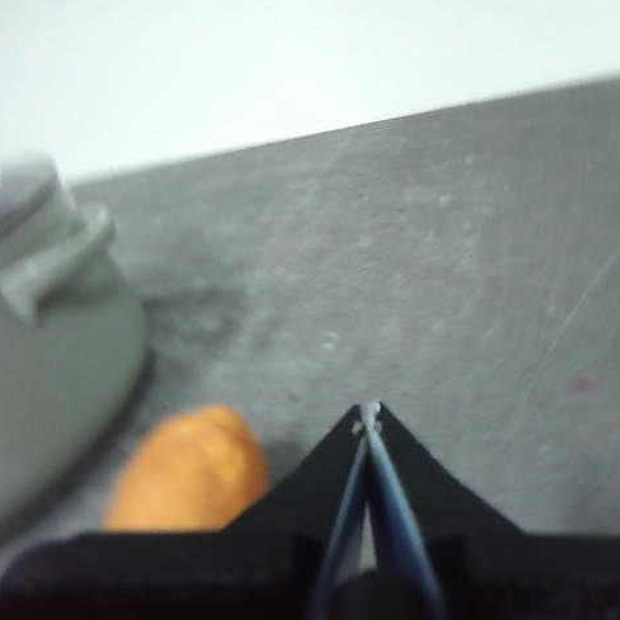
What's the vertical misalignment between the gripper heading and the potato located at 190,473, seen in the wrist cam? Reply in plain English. Should be 7 cm down.
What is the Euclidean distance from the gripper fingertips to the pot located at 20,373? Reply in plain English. Estimated at 23 cm.
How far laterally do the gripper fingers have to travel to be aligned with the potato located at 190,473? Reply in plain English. Looks like 7 cm to the left.
